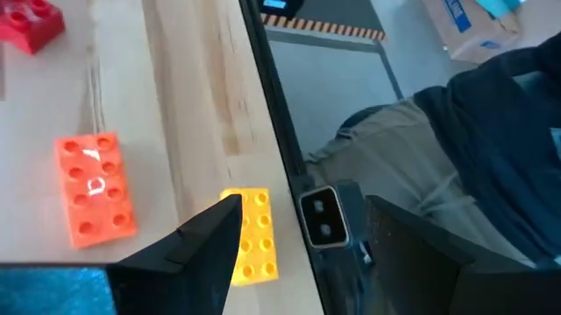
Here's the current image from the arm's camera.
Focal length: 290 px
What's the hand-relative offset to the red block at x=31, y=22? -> left by 6.7 inches, up by 3.0 inches, forward by 4.0 inches
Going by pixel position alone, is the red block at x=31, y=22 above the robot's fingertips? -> yes
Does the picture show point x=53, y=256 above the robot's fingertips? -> no
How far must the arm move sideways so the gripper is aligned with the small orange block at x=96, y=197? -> left by 4.6 inches
